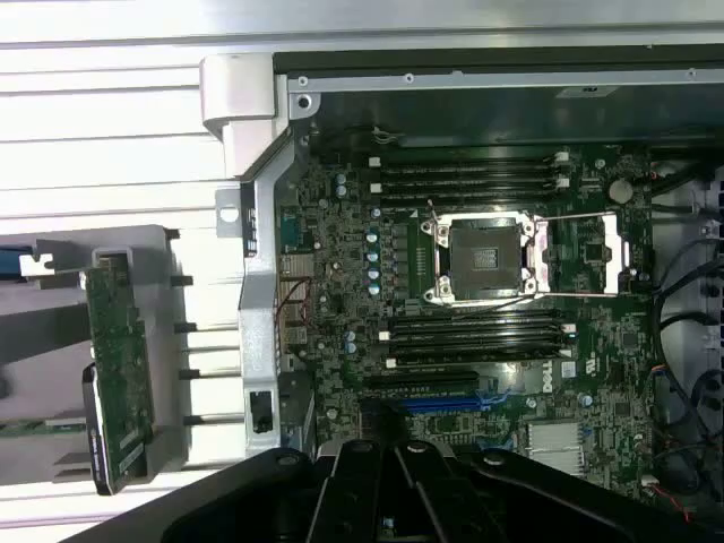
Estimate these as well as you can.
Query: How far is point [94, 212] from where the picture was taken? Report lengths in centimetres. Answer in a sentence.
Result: The range from the camera to point [94, 212] is 37.2 centimeters.
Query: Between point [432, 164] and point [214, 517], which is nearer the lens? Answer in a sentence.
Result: When point [214, 517] and point [432, 164] are compared by distance to the camera, the closer is point [214, 517].
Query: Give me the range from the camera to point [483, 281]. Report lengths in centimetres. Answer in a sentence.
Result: Point [483, 281] sits 36.1 centimeters from the camera.
